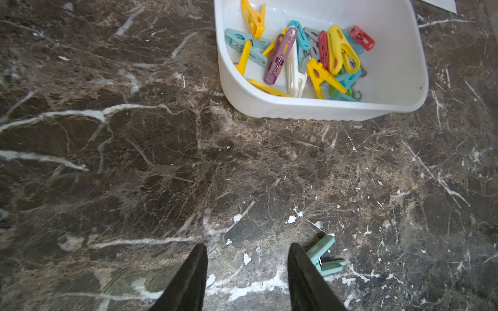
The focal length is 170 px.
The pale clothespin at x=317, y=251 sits 5 inches from the gripper's fingertips.
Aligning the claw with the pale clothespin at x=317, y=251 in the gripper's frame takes 3 inches right and 3 inches down.
